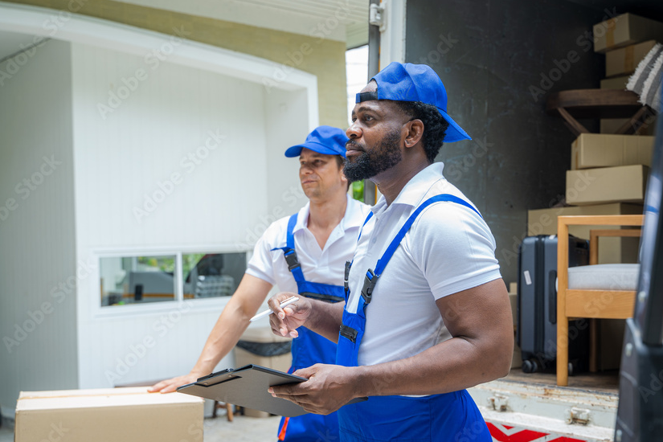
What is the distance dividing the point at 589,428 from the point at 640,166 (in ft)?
6.86

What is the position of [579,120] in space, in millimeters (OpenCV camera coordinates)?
(1923, -781, 5223)

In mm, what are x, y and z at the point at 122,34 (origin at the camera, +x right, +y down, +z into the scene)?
(-1993, -1777, 6571)

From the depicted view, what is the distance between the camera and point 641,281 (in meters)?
0.78

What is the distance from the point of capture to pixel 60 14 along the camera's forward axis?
6.19 m

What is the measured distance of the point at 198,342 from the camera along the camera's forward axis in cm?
767

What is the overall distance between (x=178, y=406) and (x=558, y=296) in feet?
6.47

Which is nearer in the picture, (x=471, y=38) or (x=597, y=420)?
(x=597, y=420)

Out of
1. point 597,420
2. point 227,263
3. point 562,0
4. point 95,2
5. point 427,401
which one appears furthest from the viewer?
point 227,263

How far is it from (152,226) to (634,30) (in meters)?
4.98

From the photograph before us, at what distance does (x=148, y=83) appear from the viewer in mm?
7334

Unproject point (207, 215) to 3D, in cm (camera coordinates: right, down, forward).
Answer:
(-140, -6, 781)

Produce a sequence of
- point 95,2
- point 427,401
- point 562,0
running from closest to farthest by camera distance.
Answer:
point 427,401 < point 562,0 < point 95,2

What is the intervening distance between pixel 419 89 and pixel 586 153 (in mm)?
2924

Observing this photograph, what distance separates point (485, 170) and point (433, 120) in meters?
2.40

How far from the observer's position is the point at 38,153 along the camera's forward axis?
7192 millimetres

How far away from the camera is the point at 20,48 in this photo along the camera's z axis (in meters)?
7.38

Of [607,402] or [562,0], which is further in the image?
[562,0]

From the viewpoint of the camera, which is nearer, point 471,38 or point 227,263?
point 471,38

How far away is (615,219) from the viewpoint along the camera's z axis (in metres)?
3.27

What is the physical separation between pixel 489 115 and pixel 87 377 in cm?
472

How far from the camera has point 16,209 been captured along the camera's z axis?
25.1 feet

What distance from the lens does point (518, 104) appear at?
458cm
